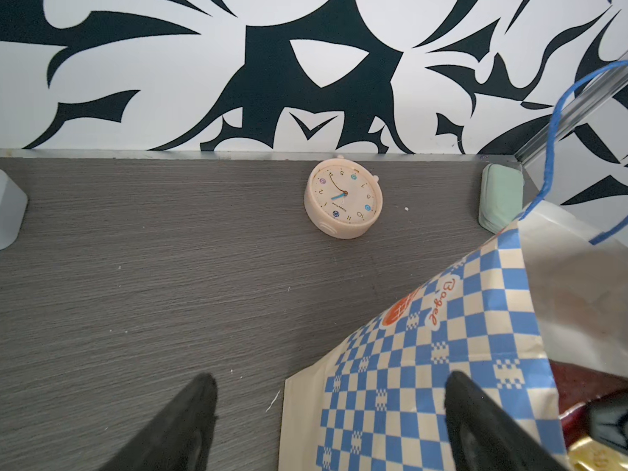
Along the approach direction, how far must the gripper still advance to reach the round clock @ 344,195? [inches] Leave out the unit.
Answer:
14.4
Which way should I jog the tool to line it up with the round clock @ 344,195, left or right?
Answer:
right
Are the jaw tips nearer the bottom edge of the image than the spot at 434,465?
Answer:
no
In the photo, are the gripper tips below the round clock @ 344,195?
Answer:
yes
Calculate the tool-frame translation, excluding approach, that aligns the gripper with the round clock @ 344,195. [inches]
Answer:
1.3 right, then 2.8 down
